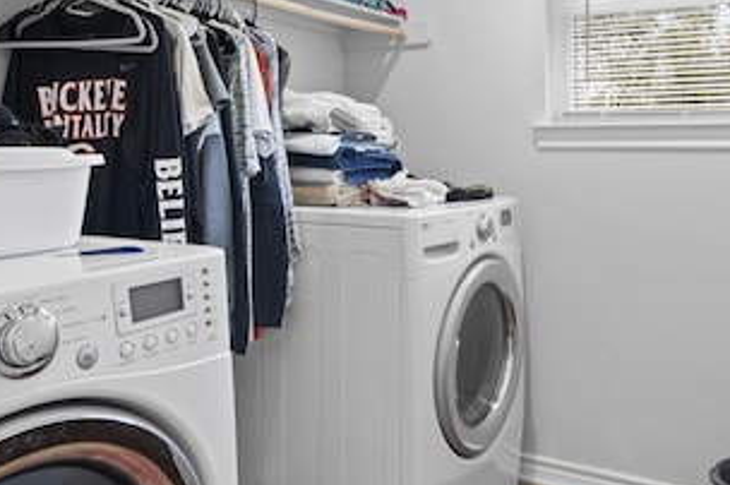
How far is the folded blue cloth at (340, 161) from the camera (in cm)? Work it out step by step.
Edge pixels: (288, 162), (402, 163)
Actual span ≈ 31.1 cm
Span in pixels = sqrt((402 - 288)^2 + (163 - 162)^2) = 114 px
Focal length ≈ 770 px
Distance from the camera = focal length * actual span / span in pixels = 770 * 31.1 / 114 = 210.1 cm
